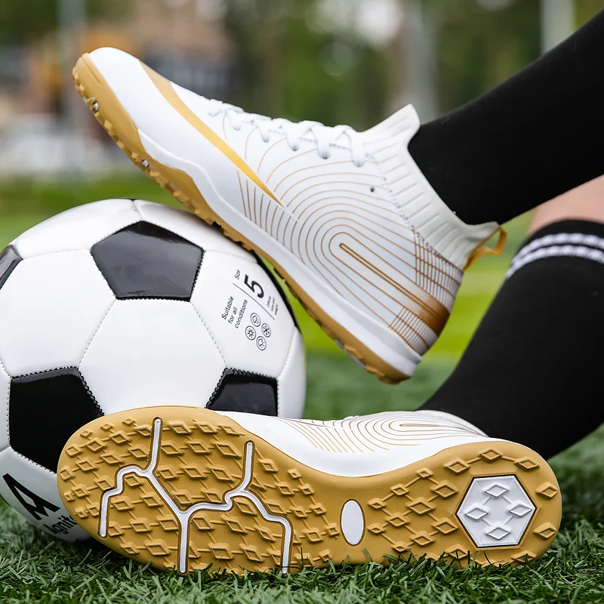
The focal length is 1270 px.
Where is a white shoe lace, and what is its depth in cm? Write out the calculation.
Pixel: (294, 131)
Endpoints: (209, 109), (363, 148)
Size in pixels = √((363 - 209)² + (148 - 109)²) = 159 px
Real size ≈ 10.6 cm
Depth = focal length · real size / size in pixels = 1270 · 10.6 / 159 = 84.7 cm
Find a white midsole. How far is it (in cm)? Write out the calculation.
Pixel: (195, 144)
Endpoints: (93, 56), (408, 375)
Size in pixels = √((408 - 93)² + (375 - 56)²) = 448 px
Real size ≈ 29.2 cm
Depth = focal length · real size / size in pixels = 1270 · 29.2 / 448 = 82.8 cm
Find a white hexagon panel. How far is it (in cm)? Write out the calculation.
Pixel: (152, 357)
Endpoints: (81, 363), (218, 352)
Size in pixels = √((218 - 81)² + (363 - 352)²) = 137 px
Real size ≈ 8.0 cm
Depth = focal length · real size / size in pixels = 1270 · 8.0 / 137 = 74.2 cm
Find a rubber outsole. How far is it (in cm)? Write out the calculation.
Pixel: (288, 500)
Endpoints: (61, 482), (559, 516)
Size in pixels = √((559 - 61)² + (516 - 482)²) = 499 px
Real size ≈ 27.0 cm
Depth = focal length · real size / size in pixels = 1270 · 27.0 / 499 = 68.7 cm
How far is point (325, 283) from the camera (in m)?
0.832
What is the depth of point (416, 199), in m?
0.812
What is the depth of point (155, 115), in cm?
82.2
